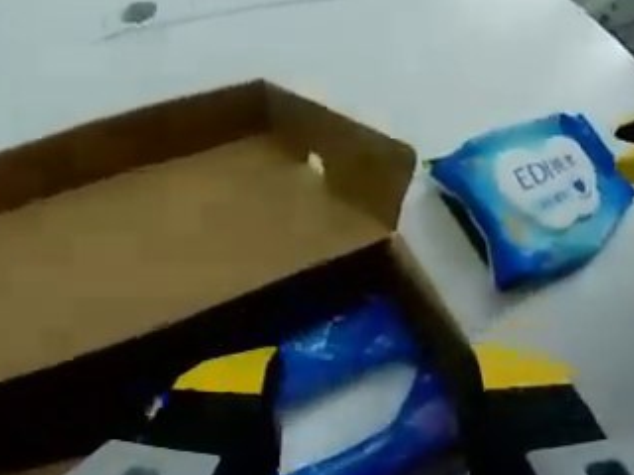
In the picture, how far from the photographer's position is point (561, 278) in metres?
0.286

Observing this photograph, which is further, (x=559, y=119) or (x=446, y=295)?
(x=559, y=119)

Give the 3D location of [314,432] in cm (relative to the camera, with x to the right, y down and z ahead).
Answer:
(-0.4, 9.6, 19.0)

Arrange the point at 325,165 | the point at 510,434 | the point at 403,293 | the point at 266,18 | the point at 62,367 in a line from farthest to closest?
the point at 266,18, the point at 325,165, the point at 403,293, the point at 62,367, the point at 510,434

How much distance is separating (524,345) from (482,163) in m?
0.134

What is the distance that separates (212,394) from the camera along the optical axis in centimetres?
8.1

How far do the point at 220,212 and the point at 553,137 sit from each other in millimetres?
270

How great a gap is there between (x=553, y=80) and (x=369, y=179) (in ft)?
1.194

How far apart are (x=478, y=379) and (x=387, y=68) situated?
0.338m

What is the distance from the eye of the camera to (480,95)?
14.66 inches

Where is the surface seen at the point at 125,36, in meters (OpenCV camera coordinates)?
(-0.193, -0.183, 0.343)

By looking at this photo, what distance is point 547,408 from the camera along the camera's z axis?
77 mm

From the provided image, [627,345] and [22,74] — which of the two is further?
[22,74]

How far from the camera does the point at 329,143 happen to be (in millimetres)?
222

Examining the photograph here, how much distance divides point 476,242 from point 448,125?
116 millimetres

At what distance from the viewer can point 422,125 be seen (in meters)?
0.340

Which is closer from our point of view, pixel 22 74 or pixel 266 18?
pixel 22 74

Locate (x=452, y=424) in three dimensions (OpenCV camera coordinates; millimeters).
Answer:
(59, 90, 175)

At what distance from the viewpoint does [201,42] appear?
0.350 meters

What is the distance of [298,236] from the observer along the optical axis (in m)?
0.190

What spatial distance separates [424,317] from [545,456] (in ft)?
0.386

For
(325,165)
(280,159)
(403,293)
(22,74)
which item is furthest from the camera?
(22,74)

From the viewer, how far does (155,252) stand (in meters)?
0.189
